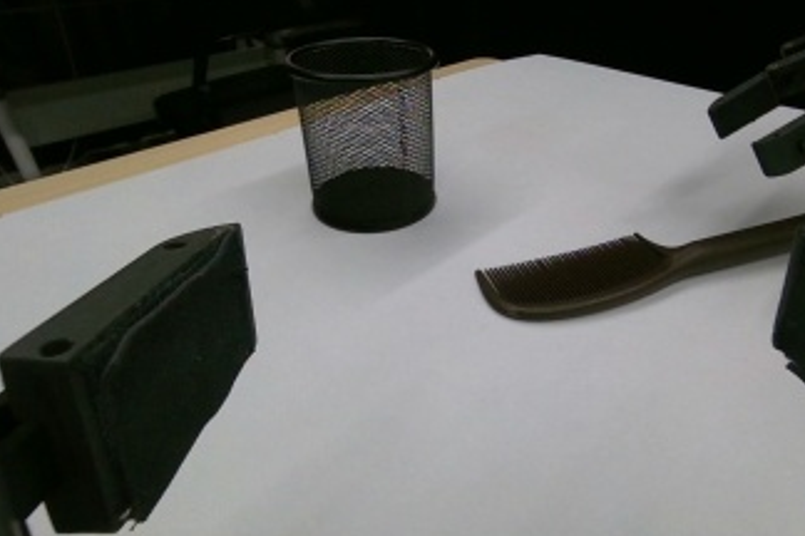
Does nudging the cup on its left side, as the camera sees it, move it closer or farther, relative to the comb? closer
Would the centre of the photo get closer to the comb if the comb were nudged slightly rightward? no
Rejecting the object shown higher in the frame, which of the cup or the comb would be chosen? the comb
